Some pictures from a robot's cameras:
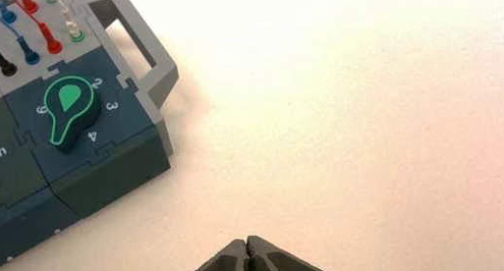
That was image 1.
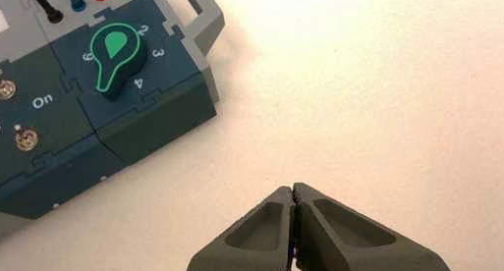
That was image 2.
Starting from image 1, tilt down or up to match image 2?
down
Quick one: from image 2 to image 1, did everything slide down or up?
down
